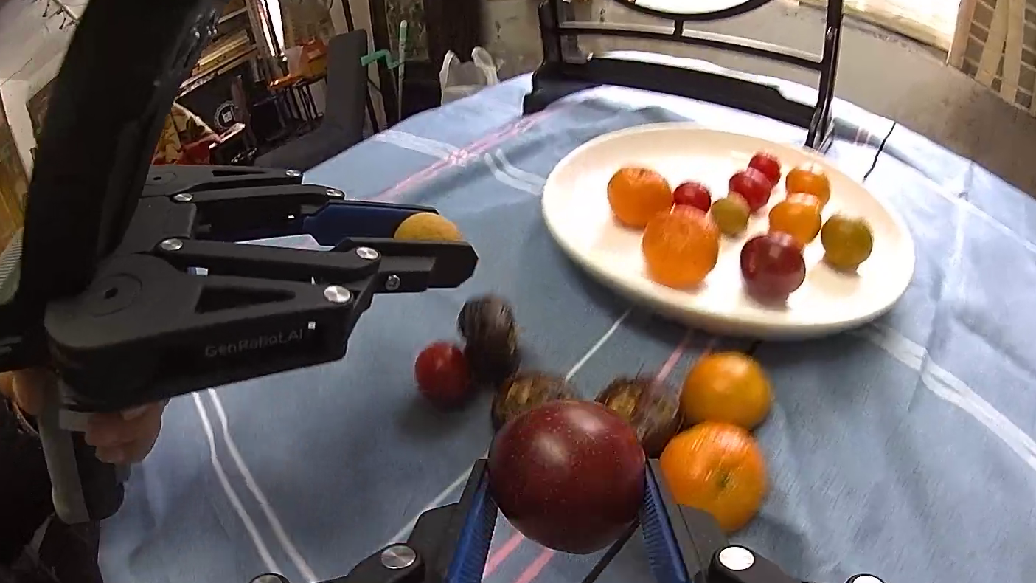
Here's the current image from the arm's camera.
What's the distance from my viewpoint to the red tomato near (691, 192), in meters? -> The red tomato near (691, 192) has a depth from the camera of 0.285 m.
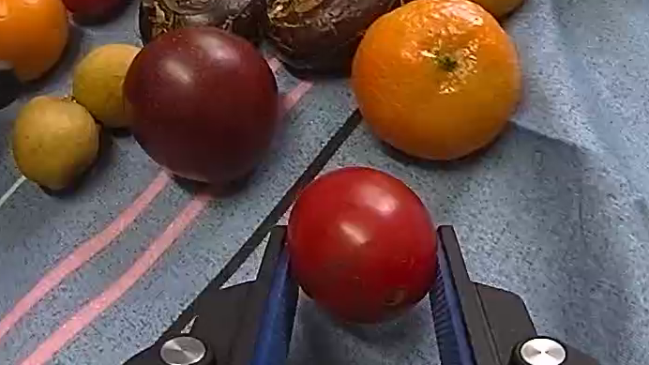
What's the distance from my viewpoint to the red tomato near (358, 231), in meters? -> The red tomato near (358, 231) has a depth from the camera of 0.104 m.
